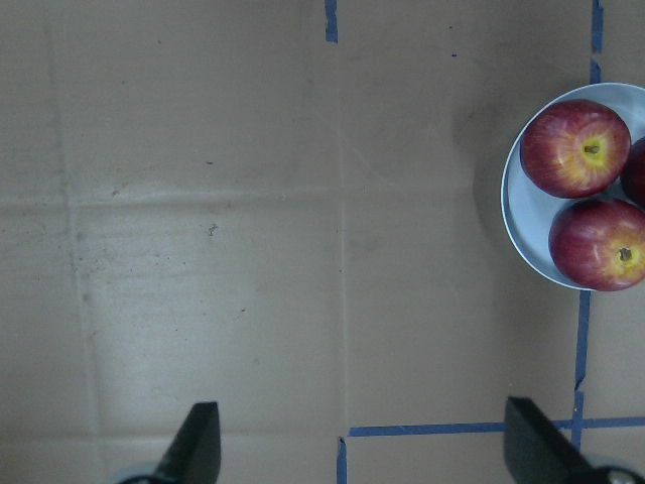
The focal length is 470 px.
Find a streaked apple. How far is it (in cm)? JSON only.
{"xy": [574, 148], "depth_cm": 35.2}
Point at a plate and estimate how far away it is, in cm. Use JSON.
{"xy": [529, 209], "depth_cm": 41.8}
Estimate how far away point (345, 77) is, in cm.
41.0
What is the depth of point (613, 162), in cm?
35.5
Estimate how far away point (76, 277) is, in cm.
43.7
